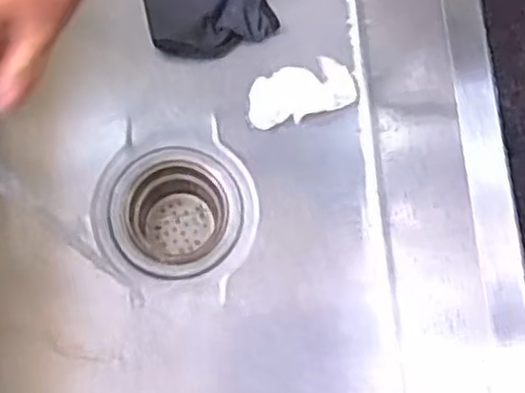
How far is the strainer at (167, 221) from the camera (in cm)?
66.0
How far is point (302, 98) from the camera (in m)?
0.644
